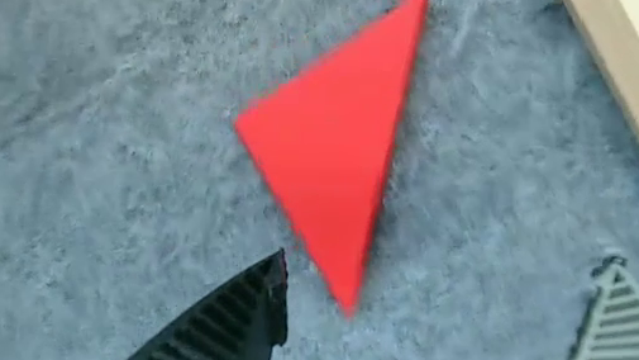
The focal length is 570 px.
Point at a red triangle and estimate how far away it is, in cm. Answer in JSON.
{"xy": [338, 147], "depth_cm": 16.3}
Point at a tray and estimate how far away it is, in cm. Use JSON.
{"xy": [616, 58], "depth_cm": 14.4}
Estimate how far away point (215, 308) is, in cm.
10.8
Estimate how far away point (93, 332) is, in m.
0.21
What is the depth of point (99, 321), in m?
0.21
